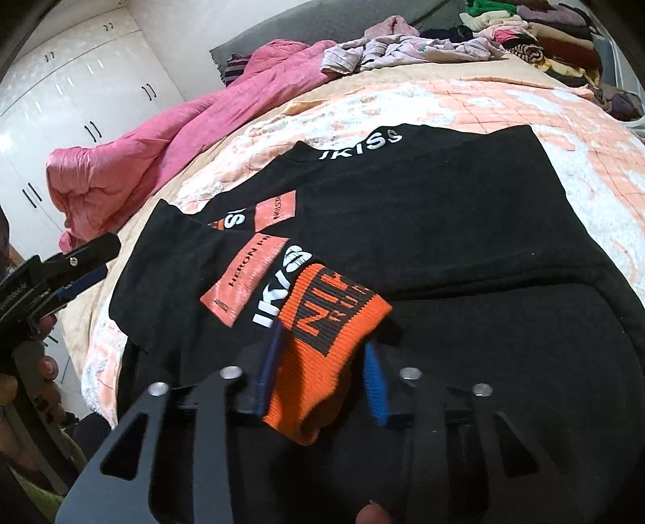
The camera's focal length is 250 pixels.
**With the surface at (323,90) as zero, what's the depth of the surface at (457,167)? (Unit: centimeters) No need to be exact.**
-49

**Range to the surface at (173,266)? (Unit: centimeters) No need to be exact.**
20

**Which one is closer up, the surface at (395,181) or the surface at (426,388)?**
surface at (426,388)

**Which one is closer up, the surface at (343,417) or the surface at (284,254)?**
surface at (343,417)

